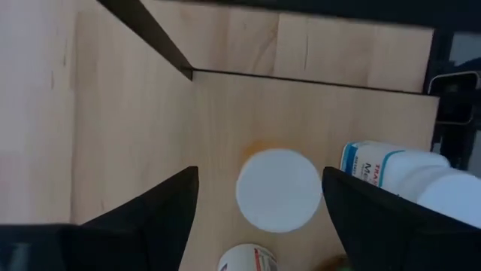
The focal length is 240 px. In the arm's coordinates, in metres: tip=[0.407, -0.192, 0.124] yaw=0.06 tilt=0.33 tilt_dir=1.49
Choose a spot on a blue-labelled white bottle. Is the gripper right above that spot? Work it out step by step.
Blue-labelled white bottle: at (391, 170)
Spot straight below the gripper: (259, 173)
Error right in the picture ≈ 0.074 m
Error up in the picture ≈ 0.001 m
Picture right, in the arm's axes = (cos(yaw), sin(yaw)) = (cos(0.06), sin(0.06)) = (0.998, 0.060)
Picture up, in the arm's axes = (-sin(yaw), cos(yaw)) = (-0.060, 0.998)
Move = error right × picture right + error up × picture up = 0.074 × (0.998, 0.060) + 0.001 × (-0.060, 0.998) = (0.074, 0.005) m
Target = tip + move = (0.407, -0.192) + (0.074, 0.005) = (0.481, -0.187) m
Distance to move = √(0.074² + 0.005²) = 0.074 m
Lined up (within 0.02 m)? 0.074 ≥ 0.02, so no
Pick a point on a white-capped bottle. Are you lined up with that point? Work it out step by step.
White-capped bottle: at (278, 188)
Spot straight below the gripper: (259, 173)
Error right in the picture ≈ 0.010 m
Error up in the picture ≈ -0.008 m
Picture right, in the arm's axes = (cos(yaw), sin(yaw)) = (cos(0.06), sin(0.06)) = (0.998, 0.060)
Picture up, in the arm's axes = (-sin(yaw), cos(yaw)) = (-0.060, 0.998)
Move = error right × picture right + error up × picture up = 0.010 × (0.998, 0.060) + (-0.008) × (-0.060, 0.998) = (0.010, -0.007) m
Target = tip + move = (0.407, -0.192) + (0.010, -0.007) = (0.417, -0.199) m
Distance to move = √(0.010² + (-0.007)²) = 0.012 m
Lined up (within 0.02 m)? 0.012 < 0.02, so yes
